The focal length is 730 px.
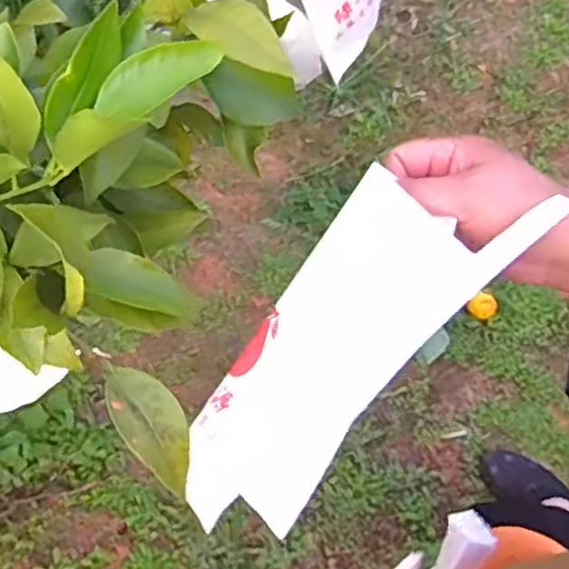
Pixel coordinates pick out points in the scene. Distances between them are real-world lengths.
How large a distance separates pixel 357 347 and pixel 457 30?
5.550 ft

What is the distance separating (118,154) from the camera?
1.193 ft

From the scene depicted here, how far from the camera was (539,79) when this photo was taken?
178.0 cm

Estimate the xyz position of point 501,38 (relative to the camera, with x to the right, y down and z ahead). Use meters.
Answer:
(0.555, -0.629, 1.858)

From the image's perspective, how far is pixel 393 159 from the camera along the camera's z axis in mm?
404

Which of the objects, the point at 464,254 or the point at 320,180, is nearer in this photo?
the point at 464,254

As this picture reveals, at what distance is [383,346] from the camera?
38.1 centimetres

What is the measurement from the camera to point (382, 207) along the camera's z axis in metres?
0.380

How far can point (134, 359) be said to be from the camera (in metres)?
1.339

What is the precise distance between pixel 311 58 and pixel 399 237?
0.208 meters

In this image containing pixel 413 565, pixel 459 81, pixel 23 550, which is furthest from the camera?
pixel 459 81

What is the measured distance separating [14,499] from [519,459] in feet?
2.720

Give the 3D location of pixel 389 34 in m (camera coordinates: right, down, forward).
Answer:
(0.276, -0.656, 1.897)

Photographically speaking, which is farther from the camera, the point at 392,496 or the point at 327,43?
the point at 392,496

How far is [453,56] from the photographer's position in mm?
1832

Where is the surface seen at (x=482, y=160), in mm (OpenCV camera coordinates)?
(101, -64, 375)

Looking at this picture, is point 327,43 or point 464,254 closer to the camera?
point 464,254

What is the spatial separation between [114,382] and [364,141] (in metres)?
1.416

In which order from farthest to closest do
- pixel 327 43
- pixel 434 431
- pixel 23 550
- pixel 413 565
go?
1. pixel 434 431
2. pixel 23 550
3. pixel 327 43
4. pixel 413 565

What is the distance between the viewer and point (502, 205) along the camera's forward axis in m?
0.361

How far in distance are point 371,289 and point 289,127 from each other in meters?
1.382

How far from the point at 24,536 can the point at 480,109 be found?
130.4 cm

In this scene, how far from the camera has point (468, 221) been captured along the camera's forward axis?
37.2 centimetres
